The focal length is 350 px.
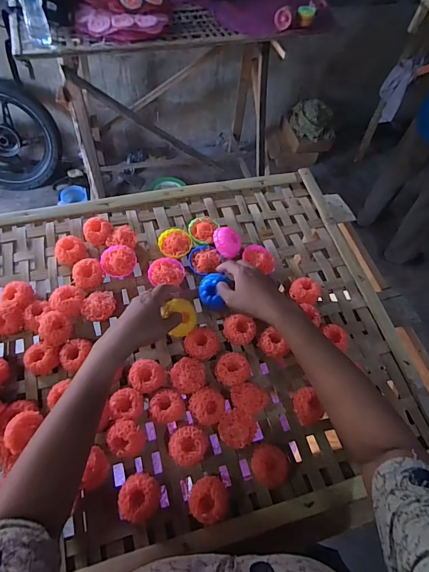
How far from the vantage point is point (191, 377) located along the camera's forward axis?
1.752 feet

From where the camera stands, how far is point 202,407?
19.96 inches

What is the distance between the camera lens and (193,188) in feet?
2.408

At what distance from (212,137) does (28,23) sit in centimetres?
132.8

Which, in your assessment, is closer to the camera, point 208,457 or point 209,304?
point 208,457

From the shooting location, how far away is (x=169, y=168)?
2196mm

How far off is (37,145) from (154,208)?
1.597m

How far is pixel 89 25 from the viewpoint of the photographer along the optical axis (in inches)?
47.08

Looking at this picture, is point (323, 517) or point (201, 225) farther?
point (201, 225)

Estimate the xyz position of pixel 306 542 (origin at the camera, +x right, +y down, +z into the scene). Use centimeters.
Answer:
(12.7, 35.2, 47.9)

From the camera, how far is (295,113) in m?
2.163

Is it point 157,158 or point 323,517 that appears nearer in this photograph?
point 323,517

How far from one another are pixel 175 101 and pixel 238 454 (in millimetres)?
2050

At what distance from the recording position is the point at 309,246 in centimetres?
69.1

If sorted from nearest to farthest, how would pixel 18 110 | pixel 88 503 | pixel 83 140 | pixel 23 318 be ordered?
1. pixel 88 503
2. pixel 23 318
3. pixel 83 140
4. pixel 18 110

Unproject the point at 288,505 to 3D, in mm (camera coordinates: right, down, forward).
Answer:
(101, 301, 479)

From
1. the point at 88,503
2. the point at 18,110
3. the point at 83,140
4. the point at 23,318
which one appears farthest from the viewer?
the point at 18,110

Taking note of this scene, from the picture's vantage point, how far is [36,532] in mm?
325

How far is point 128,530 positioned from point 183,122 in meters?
2.169

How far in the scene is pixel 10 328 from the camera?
1.825 feet

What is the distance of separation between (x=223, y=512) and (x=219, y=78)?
6.987 ft

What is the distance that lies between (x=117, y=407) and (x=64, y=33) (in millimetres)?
1286

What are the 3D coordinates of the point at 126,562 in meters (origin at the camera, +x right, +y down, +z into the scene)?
(-0.108, 0.341, 0.431)
